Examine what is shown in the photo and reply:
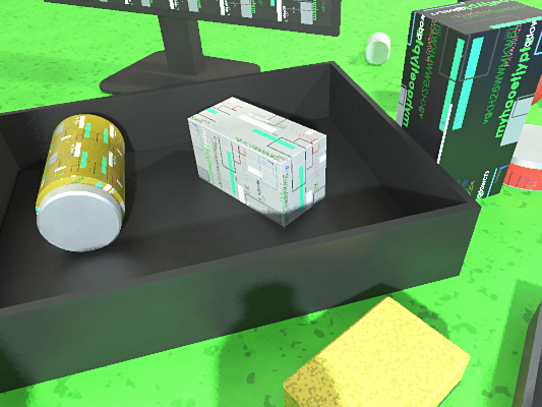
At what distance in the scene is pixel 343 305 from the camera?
13.67 inches

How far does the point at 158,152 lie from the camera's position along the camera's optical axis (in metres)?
0.539

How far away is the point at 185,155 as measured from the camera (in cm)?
53.0

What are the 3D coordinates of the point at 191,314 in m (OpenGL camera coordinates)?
(-0.056, -0.079, -0.307)

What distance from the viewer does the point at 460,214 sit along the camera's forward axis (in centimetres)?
31.6

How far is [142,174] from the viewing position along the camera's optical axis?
0.503 meters

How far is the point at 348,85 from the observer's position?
498 millimetres

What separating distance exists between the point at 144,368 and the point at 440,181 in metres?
0.268

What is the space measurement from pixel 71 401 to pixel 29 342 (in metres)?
0.052

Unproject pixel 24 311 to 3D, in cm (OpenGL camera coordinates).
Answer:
(-15.0, -6.6, -26.7)

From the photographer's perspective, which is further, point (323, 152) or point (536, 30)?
point (323, 152)

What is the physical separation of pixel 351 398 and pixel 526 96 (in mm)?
293

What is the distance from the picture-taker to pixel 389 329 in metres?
0.288

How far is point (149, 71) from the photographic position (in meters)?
0.721

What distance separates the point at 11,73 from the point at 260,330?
70.6 centimetres

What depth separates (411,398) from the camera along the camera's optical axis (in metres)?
0.251

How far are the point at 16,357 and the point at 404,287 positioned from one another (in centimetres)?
28.6

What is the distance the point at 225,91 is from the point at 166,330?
312 mm

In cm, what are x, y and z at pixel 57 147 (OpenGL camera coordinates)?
(-20.4, 5.4, -42.2)
